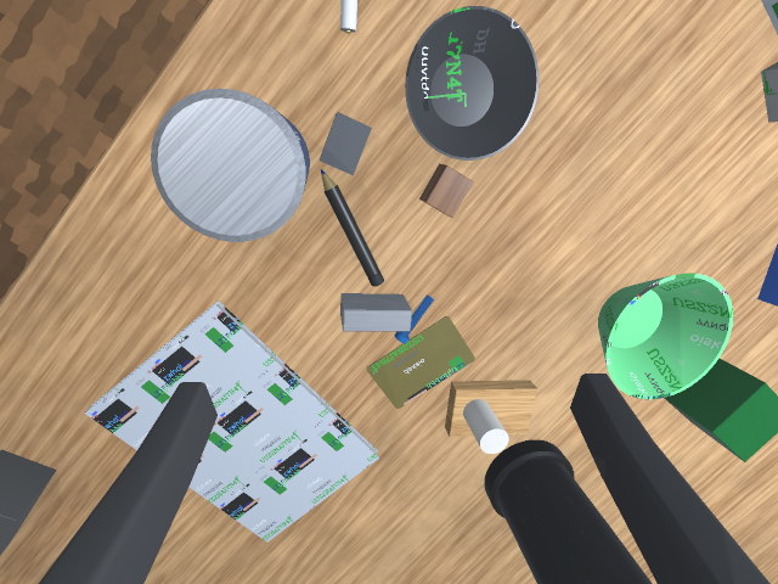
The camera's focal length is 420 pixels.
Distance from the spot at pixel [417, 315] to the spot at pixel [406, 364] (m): 0.05 metres
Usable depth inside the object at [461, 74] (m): 0.02 metres
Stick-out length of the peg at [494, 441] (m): 0.04 metres
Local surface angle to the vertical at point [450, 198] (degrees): 90°
